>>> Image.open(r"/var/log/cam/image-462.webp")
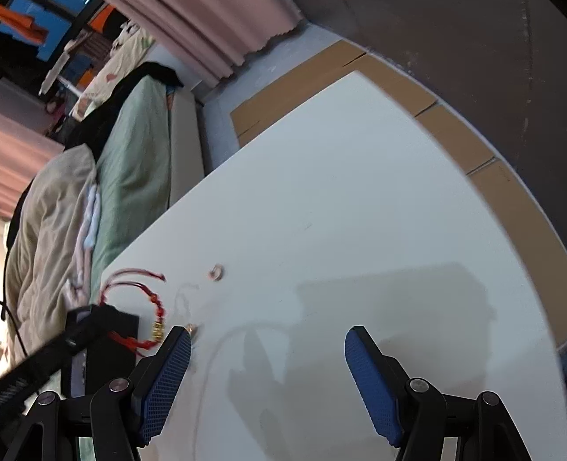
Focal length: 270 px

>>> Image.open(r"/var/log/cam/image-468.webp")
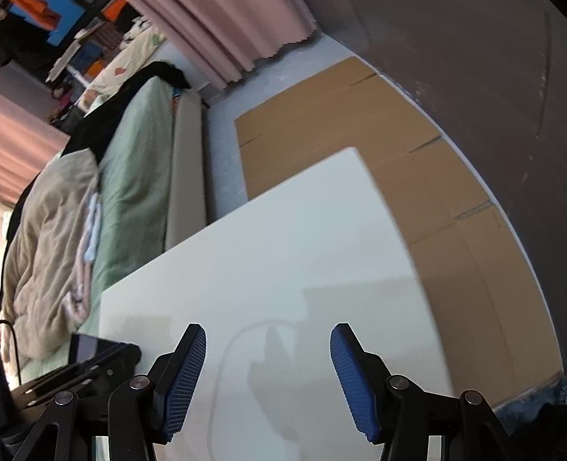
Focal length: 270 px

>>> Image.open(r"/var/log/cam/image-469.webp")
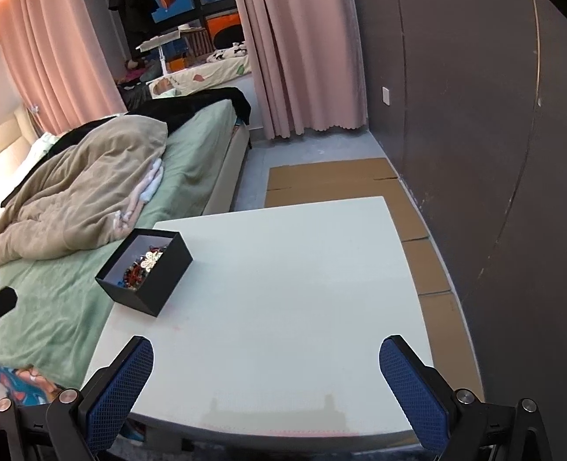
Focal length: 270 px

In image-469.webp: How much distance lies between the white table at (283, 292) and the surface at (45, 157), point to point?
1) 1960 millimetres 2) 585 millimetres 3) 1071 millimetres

3

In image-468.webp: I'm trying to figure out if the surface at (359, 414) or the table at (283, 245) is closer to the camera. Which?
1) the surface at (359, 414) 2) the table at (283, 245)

1

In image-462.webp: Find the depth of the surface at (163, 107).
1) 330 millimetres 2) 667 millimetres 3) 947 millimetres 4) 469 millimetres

3

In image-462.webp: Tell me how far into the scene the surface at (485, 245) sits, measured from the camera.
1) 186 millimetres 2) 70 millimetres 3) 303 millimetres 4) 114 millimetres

4

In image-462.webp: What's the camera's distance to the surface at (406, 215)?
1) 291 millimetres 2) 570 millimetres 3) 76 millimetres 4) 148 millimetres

4

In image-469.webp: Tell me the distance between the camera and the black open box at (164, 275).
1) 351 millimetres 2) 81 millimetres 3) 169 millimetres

1

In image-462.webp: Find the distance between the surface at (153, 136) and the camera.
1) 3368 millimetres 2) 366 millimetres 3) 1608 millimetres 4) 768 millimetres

4

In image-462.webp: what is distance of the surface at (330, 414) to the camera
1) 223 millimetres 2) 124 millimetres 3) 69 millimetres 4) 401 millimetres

2

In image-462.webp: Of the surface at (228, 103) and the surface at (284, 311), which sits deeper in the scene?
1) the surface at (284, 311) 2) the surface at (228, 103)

2

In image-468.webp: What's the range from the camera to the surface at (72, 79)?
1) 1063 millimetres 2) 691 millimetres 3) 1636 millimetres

3

